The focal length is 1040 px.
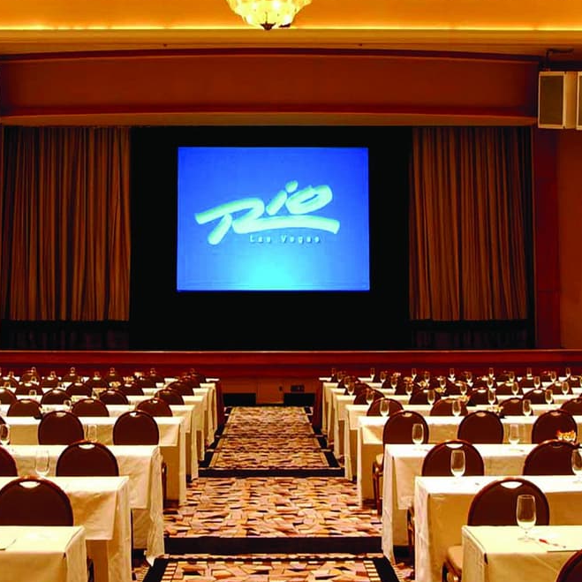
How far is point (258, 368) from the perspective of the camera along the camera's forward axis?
16.2m

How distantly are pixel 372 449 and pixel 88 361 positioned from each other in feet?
29.6

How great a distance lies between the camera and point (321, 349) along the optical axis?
19.1 m

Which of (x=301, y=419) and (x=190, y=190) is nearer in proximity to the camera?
(x=301, y=419)

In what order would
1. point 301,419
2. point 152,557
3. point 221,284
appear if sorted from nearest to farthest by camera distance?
point 152,557 < point 301,419 < point 221,284

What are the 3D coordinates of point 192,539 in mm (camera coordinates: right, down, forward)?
(-655, 1651, 7026)

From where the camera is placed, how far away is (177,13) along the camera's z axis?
626 inches

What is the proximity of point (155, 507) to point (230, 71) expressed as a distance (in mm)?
11425

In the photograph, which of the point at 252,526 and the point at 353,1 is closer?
the point at 252,526

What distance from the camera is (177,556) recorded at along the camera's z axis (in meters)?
6.54

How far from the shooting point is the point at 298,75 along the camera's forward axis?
55.0 ft

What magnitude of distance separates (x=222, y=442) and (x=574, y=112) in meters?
7.95

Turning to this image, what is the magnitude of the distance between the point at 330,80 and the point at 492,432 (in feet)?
34.4

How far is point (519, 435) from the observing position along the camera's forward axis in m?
6.48

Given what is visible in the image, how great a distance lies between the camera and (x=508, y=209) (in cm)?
1897

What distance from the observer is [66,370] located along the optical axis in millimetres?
16056

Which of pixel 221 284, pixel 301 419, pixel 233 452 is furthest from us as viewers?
pixel 221 284

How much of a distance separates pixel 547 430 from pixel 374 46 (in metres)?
10.3

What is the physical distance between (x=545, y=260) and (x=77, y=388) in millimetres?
9805

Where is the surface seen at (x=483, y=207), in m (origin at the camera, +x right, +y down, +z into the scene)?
(3.52, -1.54, 18.98)

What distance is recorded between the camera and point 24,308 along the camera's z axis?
61.6ft

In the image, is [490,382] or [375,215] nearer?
[490,382]

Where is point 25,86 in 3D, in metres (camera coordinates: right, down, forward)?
(-4.39, -3.36, 16.88)
